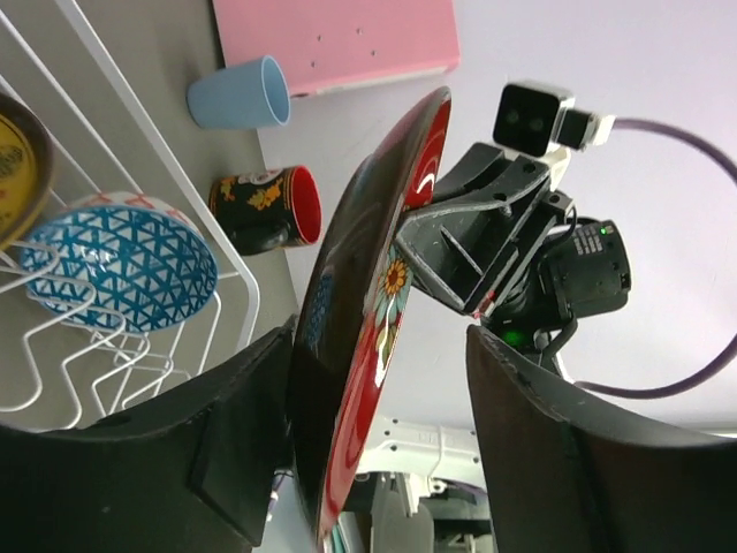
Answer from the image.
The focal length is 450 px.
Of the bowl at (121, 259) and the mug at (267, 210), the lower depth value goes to the bowl.
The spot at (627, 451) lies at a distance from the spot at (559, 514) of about 1.1 inches.
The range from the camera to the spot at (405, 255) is 8.7 inches.
